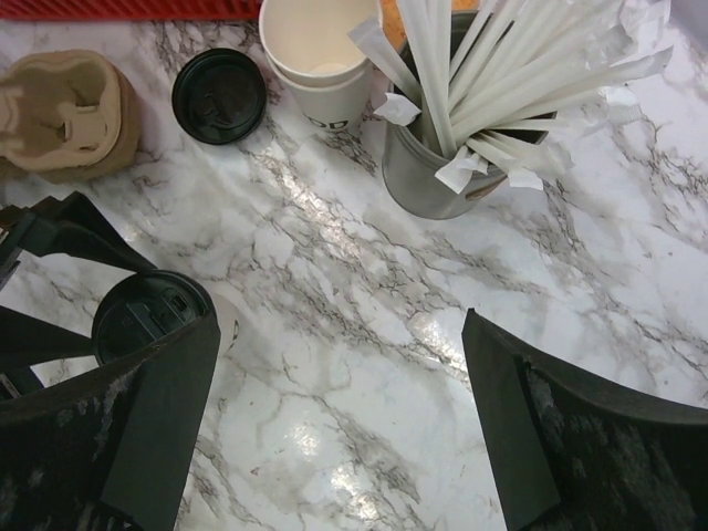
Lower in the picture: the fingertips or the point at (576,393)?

the point at (576,393)

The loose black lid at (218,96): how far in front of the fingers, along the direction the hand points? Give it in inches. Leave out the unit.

12.6

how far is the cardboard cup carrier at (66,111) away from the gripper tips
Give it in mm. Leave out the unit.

410

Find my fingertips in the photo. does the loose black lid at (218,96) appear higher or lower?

higher

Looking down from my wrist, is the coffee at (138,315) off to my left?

yes

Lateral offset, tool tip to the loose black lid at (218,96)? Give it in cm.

12.7 left

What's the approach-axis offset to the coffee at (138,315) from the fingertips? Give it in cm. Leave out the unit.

8.8

